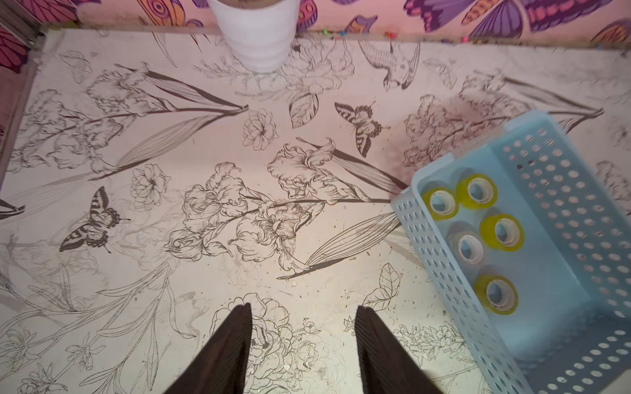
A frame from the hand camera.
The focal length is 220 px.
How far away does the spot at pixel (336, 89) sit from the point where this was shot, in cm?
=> 36.9 centimeters
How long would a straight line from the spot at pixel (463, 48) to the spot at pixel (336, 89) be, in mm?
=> 248 millimeters
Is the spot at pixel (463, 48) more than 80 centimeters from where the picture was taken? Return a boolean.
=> false
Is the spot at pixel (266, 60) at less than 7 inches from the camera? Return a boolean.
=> false
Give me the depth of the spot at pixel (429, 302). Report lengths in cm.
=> 30.2 centimeters
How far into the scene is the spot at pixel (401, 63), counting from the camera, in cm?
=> 38.6 centimeters
